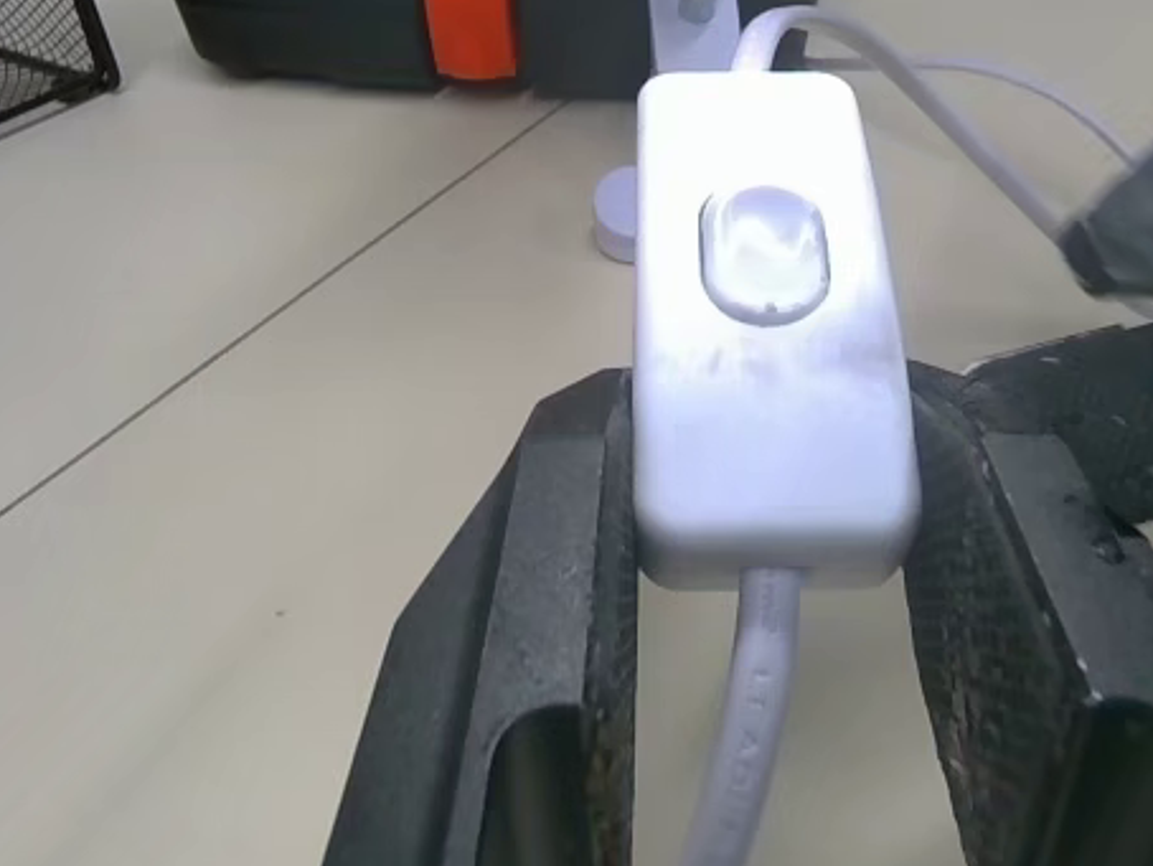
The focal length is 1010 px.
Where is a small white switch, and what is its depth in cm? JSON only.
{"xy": [765, 257], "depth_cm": 8.6}
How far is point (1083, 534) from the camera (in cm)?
6.6
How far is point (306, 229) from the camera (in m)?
0.308
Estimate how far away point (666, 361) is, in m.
0.085
